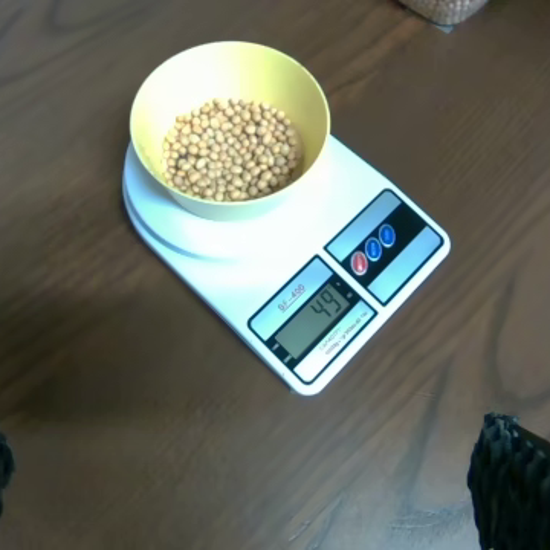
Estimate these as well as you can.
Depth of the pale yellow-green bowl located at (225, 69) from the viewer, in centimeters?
Around 32.6 centimeters.

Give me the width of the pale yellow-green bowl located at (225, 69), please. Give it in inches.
Around 4.6 inches, I'd say.

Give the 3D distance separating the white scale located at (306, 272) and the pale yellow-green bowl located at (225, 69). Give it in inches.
approx 5.7 inches

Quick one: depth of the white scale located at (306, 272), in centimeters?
Depth: 32.3 centimeters.

